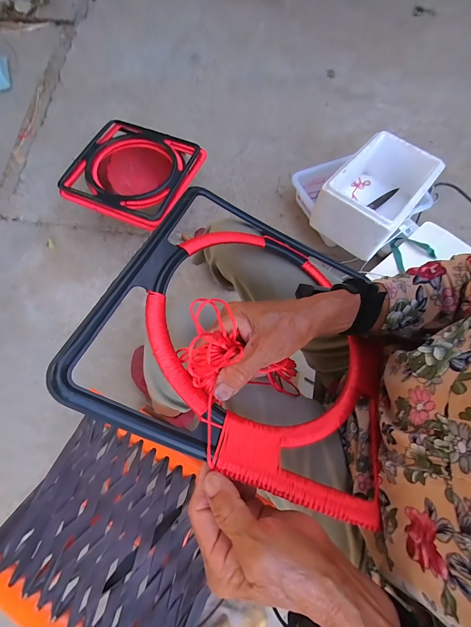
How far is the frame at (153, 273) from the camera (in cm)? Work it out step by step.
Edge pixels: (47, 366), (380, 513)
Actual size ≈ 43.0 cm
Size in the image = √((380 − 47)² + (513 − 366)²) = 364 px
Focal length ≈ 270 px
Depth = focal length × actual size / size in the image = 270 × 43.0 / 364 = 31.9 cm
